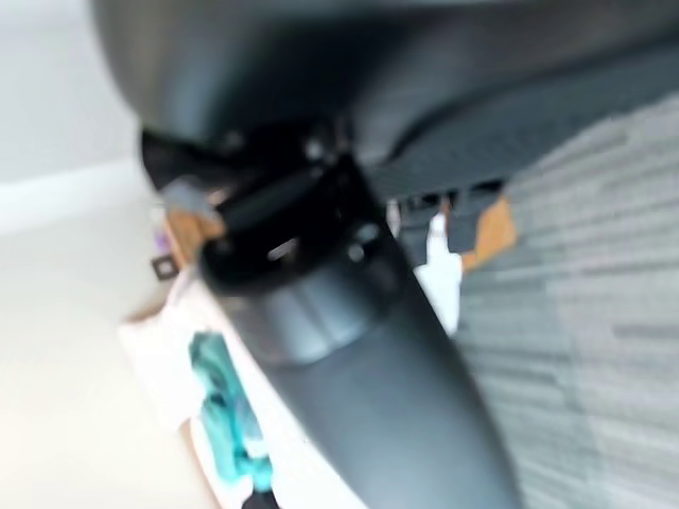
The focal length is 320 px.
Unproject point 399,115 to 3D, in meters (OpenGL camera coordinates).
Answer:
(0.012, 0.030, -0.063)

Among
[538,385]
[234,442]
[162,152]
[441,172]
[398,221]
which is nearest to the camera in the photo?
[162,152]

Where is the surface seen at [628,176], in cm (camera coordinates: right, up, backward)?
(52.3, 16.0, -57.5)

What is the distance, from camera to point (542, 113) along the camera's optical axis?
0.069m

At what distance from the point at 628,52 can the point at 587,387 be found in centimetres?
95.3

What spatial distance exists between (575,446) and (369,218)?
3.602 ft

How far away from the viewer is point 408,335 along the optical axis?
0.069m

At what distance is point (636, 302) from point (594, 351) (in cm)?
15.2

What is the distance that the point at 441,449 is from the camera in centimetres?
7.2

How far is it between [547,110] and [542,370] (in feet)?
3.156

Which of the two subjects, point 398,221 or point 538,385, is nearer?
point 398,221

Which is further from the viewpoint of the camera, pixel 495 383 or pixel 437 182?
pixel 495 383

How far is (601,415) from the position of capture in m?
0.759

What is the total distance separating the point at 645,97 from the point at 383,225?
0.062 metres

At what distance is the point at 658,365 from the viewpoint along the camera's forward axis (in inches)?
25.06

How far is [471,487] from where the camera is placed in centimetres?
7.4

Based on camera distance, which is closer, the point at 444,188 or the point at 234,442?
the point at 444,188

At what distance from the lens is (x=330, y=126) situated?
6.2 cm

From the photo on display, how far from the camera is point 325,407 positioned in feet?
0.225

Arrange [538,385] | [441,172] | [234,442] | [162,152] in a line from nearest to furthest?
[162,152] → [441,172] → [234,442] → [538,385]

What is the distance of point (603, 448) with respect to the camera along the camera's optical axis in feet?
2.561

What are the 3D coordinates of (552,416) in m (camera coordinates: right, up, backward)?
(0.573, -0.405, -0.860)

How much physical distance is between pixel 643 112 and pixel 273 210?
2.419 ft
